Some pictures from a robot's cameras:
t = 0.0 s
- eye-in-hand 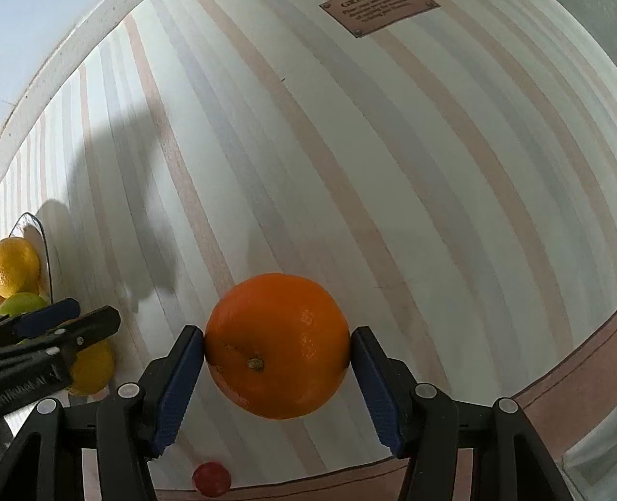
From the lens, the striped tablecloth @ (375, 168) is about 0.147 metres away.
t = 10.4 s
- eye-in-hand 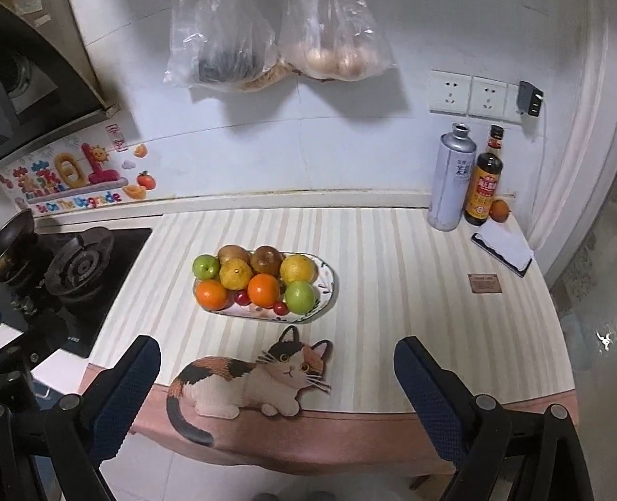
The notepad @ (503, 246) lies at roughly 0.584 metres from the camera.
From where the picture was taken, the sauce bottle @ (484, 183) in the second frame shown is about 0.566 metres away.
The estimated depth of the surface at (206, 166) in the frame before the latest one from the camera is 0.173 metres.
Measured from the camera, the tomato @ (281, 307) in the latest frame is 0.522 metres away.
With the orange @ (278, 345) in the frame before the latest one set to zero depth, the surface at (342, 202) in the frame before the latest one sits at 0.055 metres.
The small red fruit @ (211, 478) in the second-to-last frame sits 0.143 metres from the camera.
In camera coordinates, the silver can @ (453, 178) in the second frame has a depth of 0.546 metres.
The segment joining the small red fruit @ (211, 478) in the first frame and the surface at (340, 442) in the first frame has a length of 0.088 metres.
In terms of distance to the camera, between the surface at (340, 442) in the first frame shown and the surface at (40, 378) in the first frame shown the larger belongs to the surface at (340, 442) in the first frame shown.
